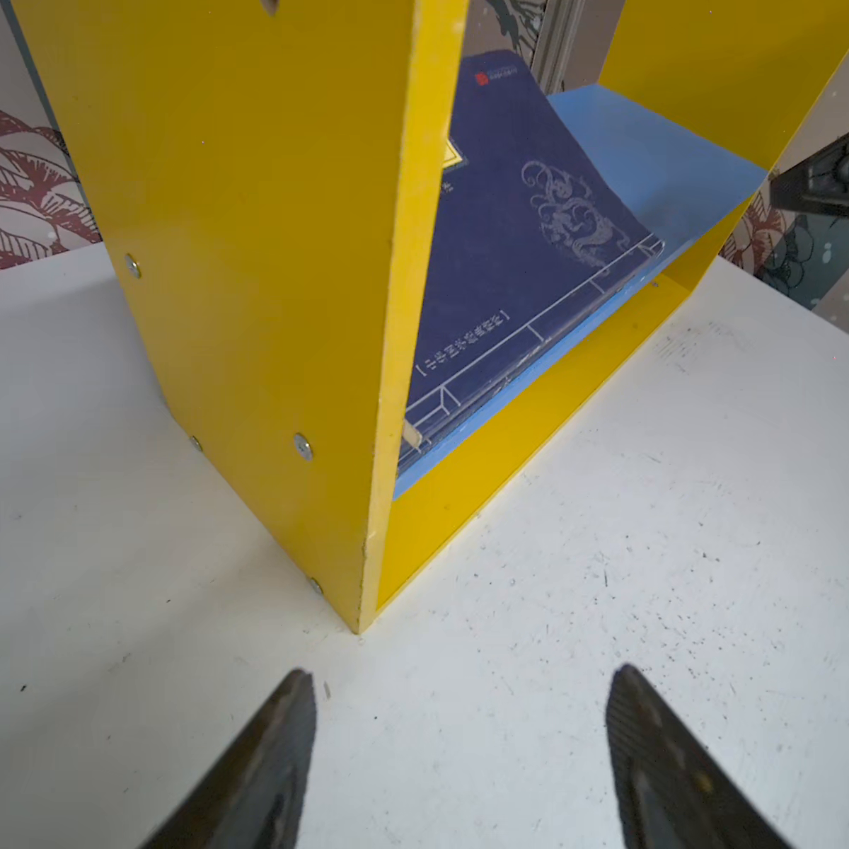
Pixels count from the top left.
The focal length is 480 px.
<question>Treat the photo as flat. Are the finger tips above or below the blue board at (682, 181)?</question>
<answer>below</answer>
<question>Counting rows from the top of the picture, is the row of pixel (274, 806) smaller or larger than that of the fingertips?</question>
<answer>larger</answer>
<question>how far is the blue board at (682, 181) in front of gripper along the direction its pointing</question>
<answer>378 mm</answer>
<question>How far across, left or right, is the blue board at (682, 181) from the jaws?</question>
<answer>right by 193 mm</answer>
